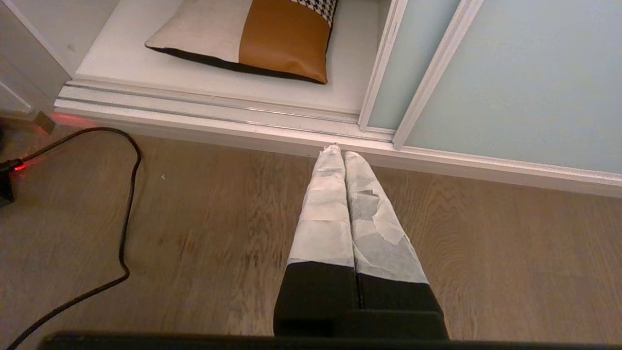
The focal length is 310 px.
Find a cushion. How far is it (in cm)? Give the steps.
Location: (262, 37)
Edges: (166, 23), (328, 41)
Apparent size = sqrt((328 - 166)^2 + (41 - 23)^2) = 163 px
True size ≈ 38.8 cm
Distance from the camera = focal length * true size / apparent size = 310 * 38.8 / 163 = 73.8 cm
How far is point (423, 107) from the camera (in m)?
0.609
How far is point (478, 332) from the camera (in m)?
0.674
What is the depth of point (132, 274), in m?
0.675
